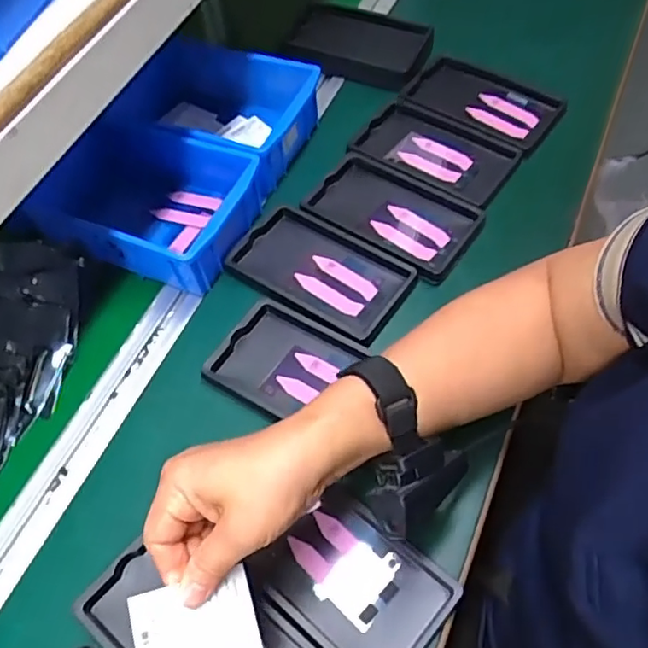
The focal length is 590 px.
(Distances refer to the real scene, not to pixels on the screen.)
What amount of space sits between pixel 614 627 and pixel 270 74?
612 mm

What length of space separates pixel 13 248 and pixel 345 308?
0.334 m

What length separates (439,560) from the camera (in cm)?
39.9

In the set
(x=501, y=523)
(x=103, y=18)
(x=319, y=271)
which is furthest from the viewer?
(x=319, y=271)

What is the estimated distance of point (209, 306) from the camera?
1.841 feet

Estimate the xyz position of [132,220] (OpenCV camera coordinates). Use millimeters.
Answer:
(-188, -100, 605)

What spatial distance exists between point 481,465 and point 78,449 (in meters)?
0.324

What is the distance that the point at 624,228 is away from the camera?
1.142 ft

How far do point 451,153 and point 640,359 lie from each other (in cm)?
36.9

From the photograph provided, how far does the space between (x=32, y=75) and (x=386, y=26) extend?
1.547ft

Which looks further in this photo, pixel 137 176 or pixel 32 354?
pixel 137 176

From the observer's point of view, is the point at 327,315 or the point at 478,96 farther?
the point at 478,96

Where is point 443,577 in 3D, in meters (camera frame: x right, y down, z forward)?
(0.083, 0.176, 0.394)

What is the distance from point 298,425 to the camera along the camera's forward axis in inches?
13.10

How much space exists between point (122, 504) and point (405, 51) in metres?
0.569

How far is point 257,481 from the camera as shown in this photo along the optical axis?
31.0 centimetres

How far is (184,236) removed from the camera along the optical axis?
592 millimetres

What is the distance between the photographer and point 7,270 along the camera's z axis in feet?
1.934

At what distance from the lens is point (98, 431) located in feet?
1.628

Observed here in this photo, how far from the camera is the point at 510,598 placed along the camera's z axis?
44.6 centimetres

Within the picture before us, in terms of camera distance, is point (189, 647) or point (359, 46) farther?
point (359, 46)

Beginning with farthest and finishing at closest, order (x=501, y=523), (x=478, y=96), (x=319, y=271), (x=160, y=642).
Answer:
(x=478, y=96) > (x=319, y=271) > (x=501, y=523) > (x=160, y=642)

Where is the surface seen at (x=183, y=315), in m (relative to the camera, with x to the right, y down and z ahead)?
(-0.130, -0.007, 0.557)
